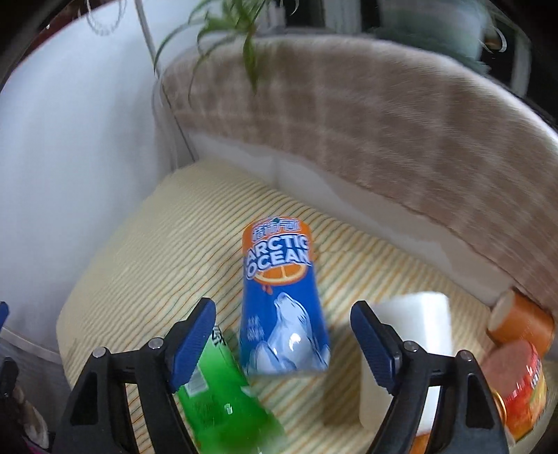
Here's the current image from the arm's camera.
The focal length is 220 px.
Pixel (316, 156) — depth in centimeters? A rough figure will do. ~20 centimetres
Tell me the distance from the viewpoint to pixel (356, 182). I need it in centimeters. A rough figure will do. ~19 centimetres
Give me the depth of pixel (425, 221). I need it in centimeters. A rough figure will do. ~16 centimetres
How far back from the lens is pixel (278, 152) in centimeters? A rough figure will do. ~24 centimetres
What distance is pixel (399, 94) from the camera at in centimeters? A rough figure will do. ~10 centimetres
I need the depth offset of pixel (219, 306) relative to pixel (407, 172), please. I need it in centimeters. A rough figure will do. ~6 centimetres
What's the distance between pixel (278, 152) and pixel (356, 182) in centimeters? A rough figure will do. ~10 centimetres
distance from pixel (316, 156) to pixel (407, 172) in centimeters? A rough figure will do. ~9 centimetres
